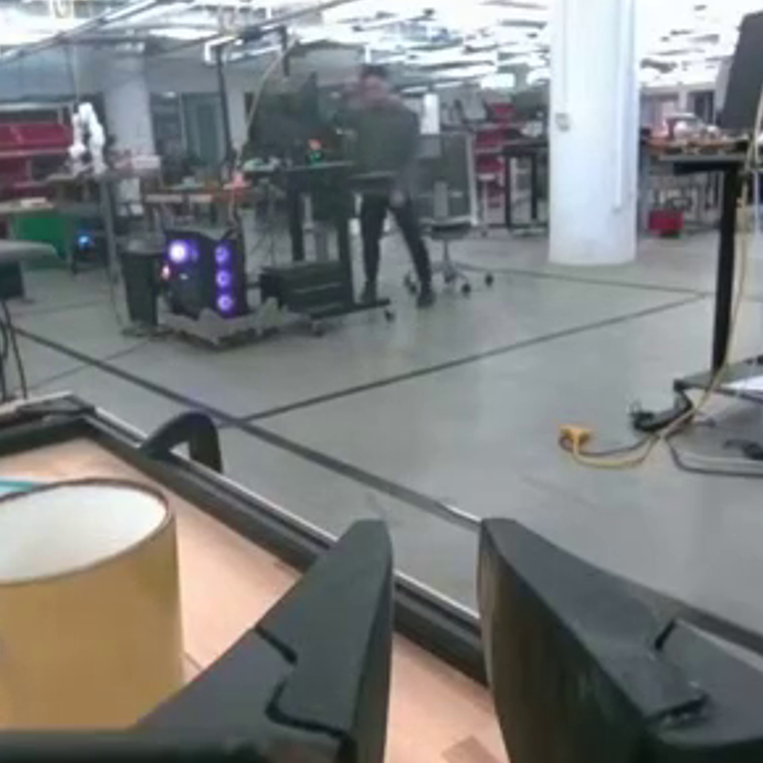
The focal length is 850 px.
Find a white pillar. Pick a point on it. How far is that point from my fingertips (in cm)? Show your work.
Where the fingertips would meet: at (432, 546), depth ≈ 10.9 cm
White pillar: at (595, 67), depth ≈ 501.0 cm
Forward = object depth - fingertip depth = 501.0 - 10.9 = 490.1 cm
Right of the fingertips ≈ 144.5 cm
Down from the fingertips ≈ -199.1 cm
Total distance = sqrt(forward^2 + right^2 + down^2) = sqrt(490.1^2 + 144.5^2 + (-199.1)^2) = 548.4 cm
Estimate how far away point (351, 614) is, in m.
0.077
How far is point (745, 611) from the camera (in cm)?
197.8
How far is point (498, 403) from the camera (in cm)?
352.1
